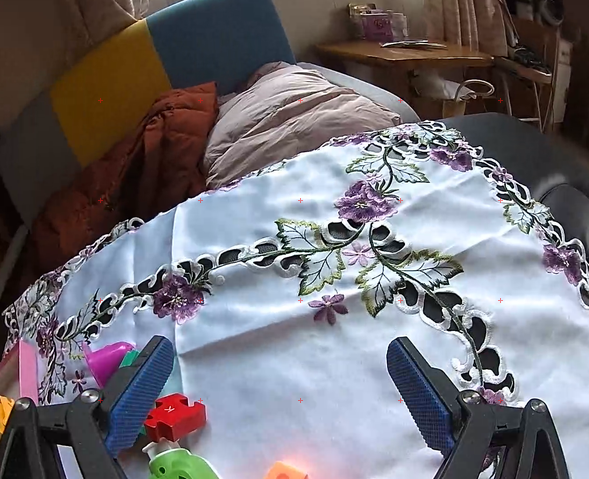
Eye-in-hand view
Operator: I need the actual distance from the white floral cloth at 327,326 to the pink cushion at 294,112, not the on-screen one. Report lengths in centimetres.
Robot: I'd say 38.6 centimetres.
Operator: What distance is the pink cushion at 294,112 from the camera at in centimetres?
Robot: I'd say 45.2 centimetres.
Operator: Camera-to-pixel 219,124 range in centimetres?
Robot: 53.7 centimetres, roughly.
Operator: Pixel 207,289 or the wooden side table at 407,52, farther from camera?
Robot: The wooden side table at 407,52 is the more distant one.
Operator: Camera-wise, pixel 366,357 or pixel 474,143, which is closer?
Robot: Pixel 366,357 sits closer.
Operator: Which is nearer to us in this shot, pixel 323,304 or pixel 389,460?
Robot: It looks like pixel 389,460 is nearer.
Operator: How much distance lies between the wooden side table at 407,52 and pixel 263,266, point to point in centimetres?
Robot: Looks like 83.6 centimetres.
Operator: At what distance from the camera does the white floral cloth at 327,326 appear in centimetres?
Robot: Close to 20.0 centimetres.
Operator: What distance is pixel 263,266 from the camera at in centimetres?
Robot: Depth: 25.0 centimetres.
